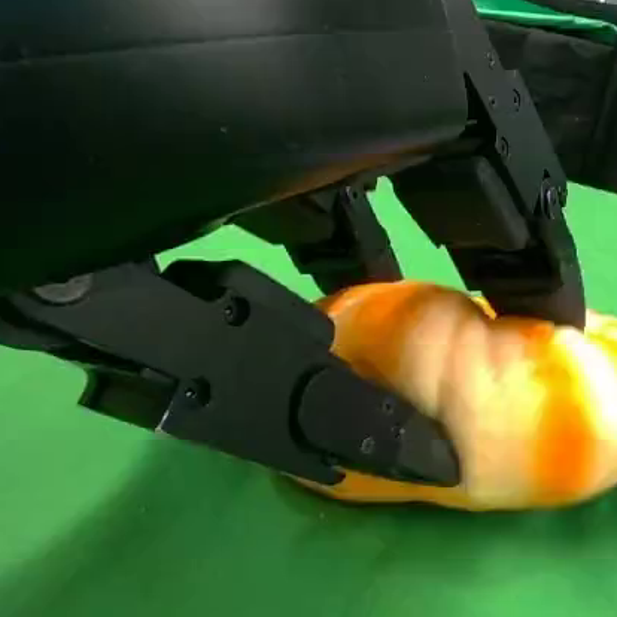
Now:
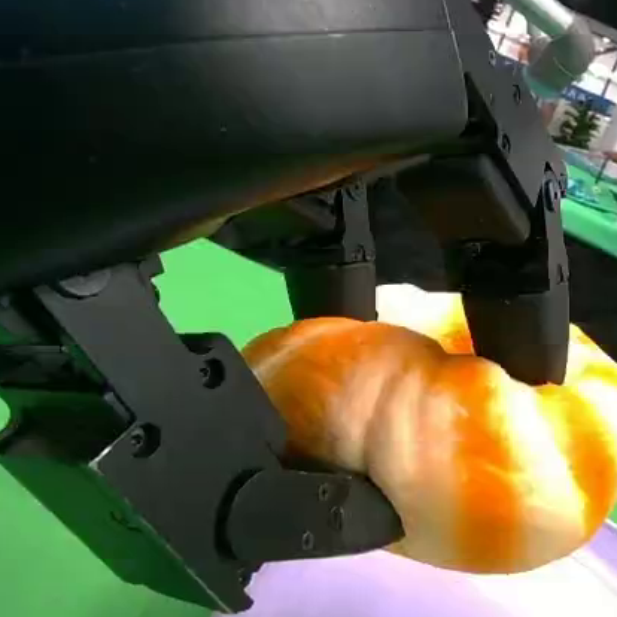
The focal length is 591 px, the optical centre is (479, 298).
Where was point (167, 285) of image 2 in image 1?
hidden
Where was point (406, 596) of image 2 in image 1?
out of view
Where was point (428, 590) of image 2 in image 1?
out of view
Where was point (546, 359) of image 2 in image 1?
moved
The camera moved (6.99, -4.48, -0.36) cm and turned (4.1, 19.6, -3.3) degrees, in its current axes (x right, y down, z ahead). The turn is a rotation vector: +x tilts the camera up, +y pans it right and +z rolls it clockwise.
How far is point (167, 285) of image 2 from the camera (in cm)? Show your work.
In image 1: hidden, so can't triangulate
Estimated depth ≈ 39.1 cm
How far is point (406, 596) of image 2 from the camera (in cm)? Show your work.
In image 1: out of view, so can't triangulate
Estimated depth ≈ 22.5 cm
